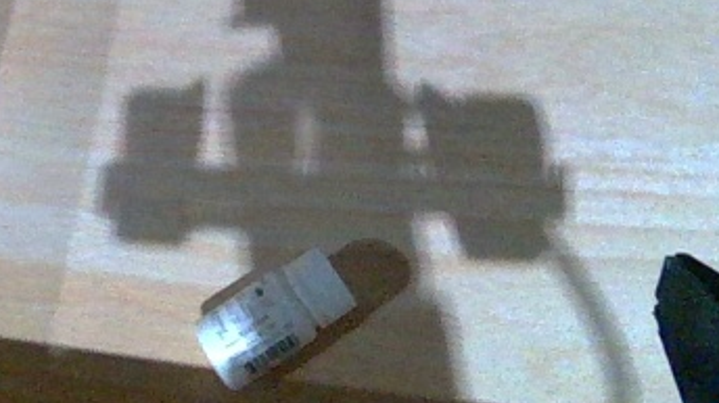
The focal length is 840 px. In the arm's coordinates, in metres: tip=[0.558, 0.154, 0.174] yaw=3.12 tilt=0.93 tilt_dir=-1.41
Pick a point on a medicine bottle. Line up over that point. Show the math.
Medicine bottle: pixel (279, 316)
Where the gripper would land: (404, 386)
Gap right in the picture ≈ -0.041 m
Gap up in the picture ≈ 0.022 m
Picture right, in the arm's axes = (cos(yaw), sin(yaw)) = (cos(3.12), sin(3.12)) = (-1.000, 0.022)
Picture up, in the arm's axes = (-sin(yaw), cos(yaw)) = (-0.022, -1.000)
Move = gap right * picture right + gap up * picture up = -0.041 * (-1.000, 0.022) + 0.022 * (-0.022, -1.000) = (0.041, -0.023) m
New position = tip + move = (0.558, 0.154) + (0.041, -0.023) = (0.599, 0.131) m
Length of the move = sqrt(0.041^2 + (-0.023)^2) = 0.047 m
Lined up to begin with (within 0.02 m)? 0.047 >= 0.02, so no
